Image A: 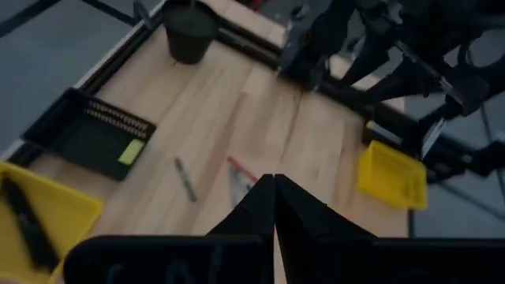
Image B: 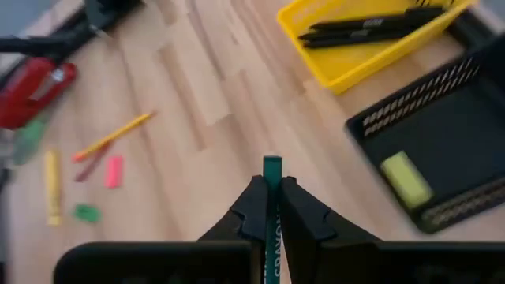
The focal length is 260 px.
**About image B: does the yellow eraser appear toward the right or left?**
right

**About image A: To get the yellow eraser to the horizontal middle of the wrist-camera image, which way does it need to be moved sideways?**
right

